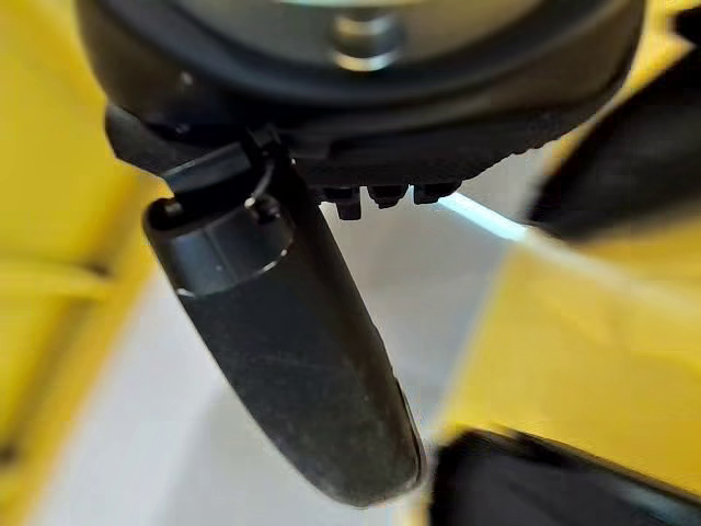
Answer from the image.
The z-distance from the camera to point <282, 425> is 3 inches.
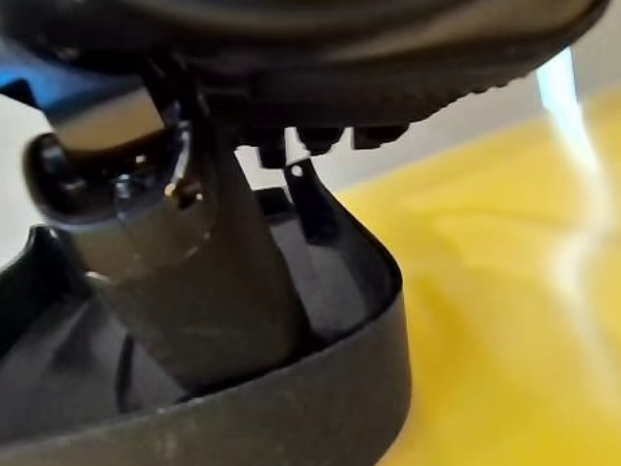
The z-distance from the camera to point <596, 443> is 3 inches.
